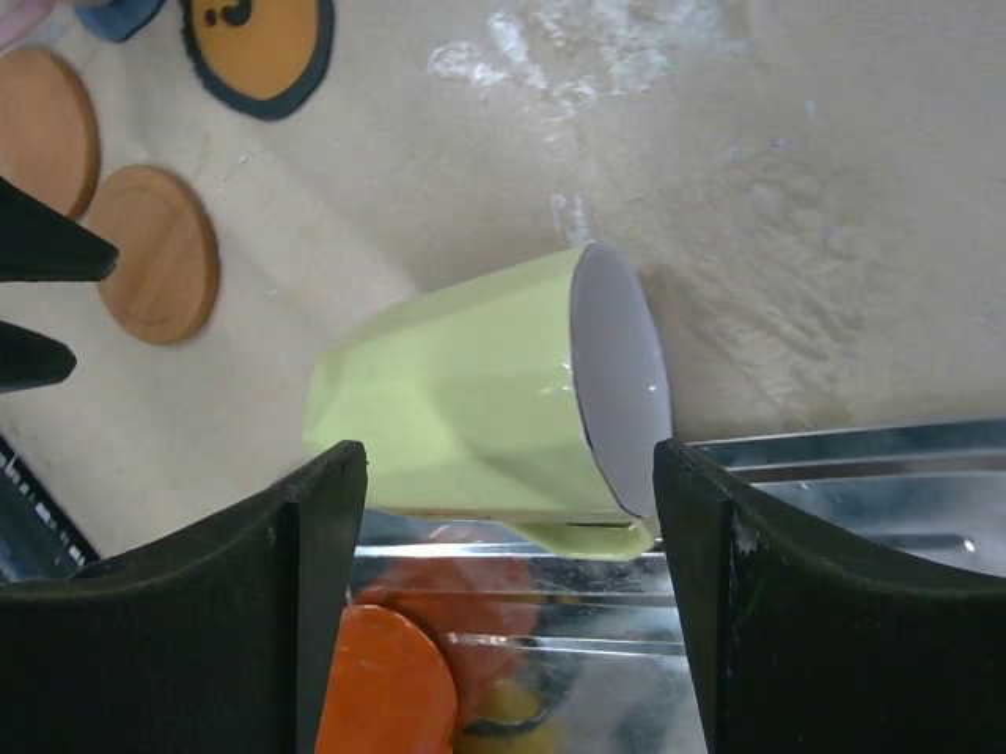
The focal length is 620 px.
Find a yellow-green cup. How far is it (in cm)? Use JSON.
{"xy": [505, 396], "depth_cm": 15.9}
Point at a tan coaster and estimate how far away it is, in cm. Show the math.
Location: (159, 294)
Endpoints: (141, 166), (169, 341)
Apparent size = √((169 − 141)² + (341 − 166)²) = 177 px
Actual size ≈ 8.8 cm
Distance = focal length × actual size ÷ apparent size = 620 × 8.8 ÷ 177 = 30.8 cm
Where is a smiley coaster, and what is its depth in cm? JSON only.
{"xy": [260, 54], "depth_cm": 26.8}
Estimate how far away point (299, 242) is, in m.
0.280
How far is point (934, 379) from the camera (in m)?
0.191
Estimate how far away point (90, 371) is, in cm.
36.0
